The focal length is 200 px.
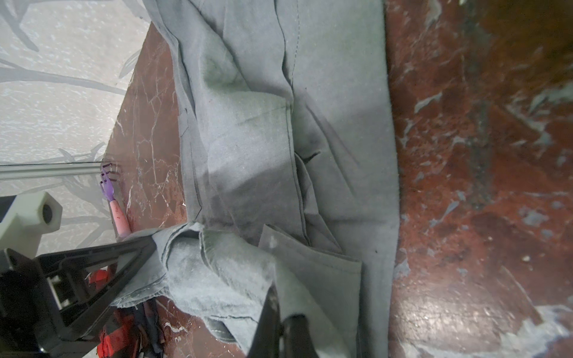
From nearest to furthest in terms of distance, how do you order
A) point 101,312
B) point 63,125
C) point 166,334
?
1. point 101,312
2. point 166,334
3. point 63,125

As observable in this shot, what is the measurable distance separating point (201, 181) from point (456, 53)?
25.2cm

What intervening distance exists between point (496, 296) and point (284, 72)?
19.1cm

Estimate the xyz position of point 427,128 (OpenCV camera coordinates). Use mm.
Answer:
(89, -29, 121)

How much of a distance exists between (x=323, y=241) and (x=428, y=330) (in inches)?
3.26

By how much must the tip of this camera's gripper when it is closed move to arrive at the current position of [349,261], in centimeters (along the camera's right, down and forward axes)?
(5.1, 0.4, 5.0)

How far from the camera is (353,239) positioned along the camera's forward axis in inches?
5.95

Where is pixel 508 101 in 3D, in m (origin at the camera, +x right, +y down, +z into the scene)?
(0.114, -0.037, 0.100)

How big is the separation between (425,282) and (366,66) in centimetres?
13.7

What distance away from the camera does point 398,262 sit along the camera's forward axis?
0.138 metres

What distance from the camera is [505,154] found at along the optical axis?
0.336 ft

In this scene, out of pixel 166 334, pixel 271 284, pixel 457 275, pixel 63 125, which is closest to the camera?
pixel 271 284

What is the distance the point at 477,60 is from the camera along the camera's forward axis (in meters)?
0.105

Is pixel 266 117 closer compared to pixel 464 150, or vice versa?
pixel 464 150

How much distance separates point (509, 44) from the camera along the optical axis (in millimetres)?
98

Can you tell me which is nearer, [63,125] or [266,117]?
[266,117]

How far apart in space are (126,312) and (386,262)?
0.543m

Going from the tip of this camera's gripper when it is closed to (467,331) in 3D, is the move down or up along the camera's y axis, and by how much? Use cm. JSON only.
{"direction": "down", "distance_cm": 3.3}

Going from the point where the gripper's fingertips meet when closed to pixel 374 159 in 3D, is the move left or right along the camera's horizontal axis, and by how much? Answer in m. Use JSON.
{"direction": "right", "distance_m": 0.066}

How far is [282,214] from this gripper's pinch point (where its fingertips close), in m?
0.079

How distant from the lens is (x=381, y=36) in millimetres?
127

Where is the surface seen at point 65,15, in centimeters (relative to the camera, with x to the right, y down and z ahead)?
(-33.4, -24.2, 31.6)

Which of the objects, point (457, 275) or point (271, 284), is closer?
point (271, 284)

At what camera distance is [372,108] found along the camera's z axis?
134 mm

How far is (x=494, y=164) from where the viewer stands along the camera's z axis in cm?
10.5

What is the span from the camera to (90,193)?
0.697 meters
